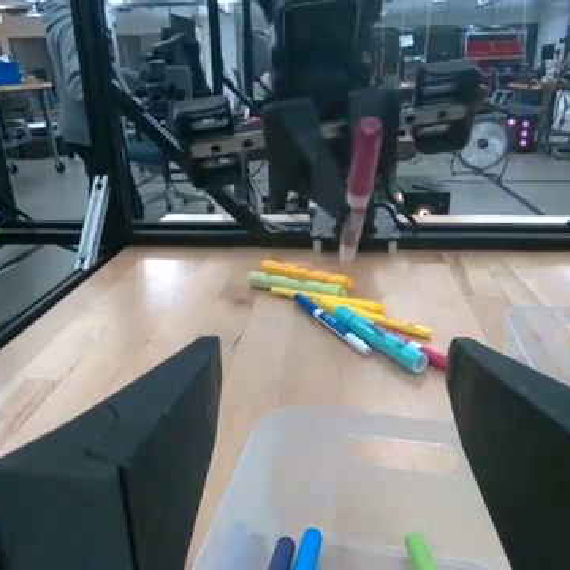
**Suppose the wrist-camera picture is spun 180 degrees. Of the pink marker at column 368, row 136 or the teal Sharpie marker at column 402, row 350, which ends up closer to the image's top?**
the teal Sharpie marker

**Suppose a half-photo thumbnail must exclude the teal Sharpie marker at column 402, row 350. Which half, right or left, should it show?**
left

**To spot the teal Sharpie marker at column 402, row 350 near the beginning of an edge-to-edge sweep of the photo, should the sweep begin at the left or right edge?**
right

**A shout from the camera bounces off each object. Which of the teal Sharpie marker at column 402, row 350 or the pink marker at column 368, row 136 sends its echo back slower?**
the teal Sharpie marker

